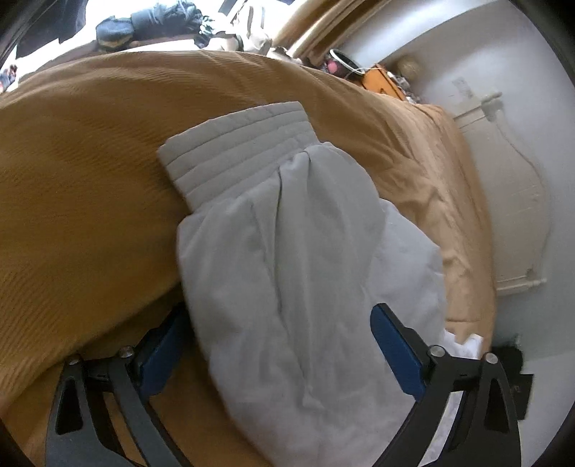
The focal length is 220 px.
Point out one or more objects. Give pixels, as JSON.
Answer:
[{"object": "ribbed cuff", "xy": [237, 147]}]

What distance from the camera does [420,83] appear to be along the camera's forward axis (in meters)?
1.186

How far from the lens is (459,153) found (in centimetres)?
108.8

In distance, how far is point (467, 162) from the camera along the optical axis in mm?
1126
